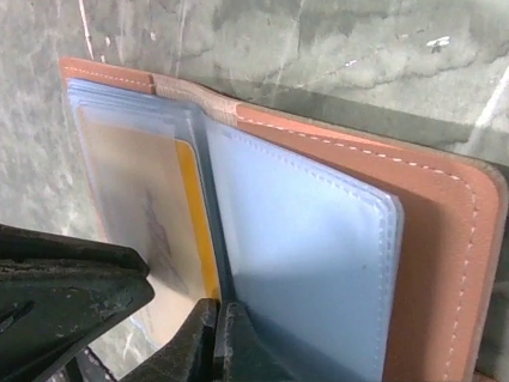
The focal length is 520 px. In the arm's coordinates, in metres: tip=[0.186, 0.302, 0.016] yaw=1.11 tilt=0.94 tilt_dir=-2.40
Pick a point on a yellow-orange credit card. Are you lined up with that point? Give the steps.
Yellow-orange credit card: pixel (143, 163)
Where the gripper would land, going straight down: (246, 301)
Gap right in the picture ≈ -0.033 m
Gap up in the picture ≈ 0.035 m
Picture right, in the arm's axes = (cos(yaw), sin(yaw)) = (cos(1.11), sin(1.11)) = (0.445, 0.896)
Picture up, in the arm's axes = (-sin(yaw), cos(yaw)) = (-0.896, 0.445)
Move = gap right * picture right + gap up * picture up = -0.033 * (0.445, 0.896) + 0.035 * (-0.896, 0.445) = (-0.046, -0.014) m
New position = tip + move = (0.186, 0.302) + (-0.046, -0.014) = (0.140, 0.288) m
Distance to move = sqrt((-0.046)^2 + (-0.014)^2) = 0.048 m
Lined up (within 0.02 m)? 0.048 >= 0.02, so no
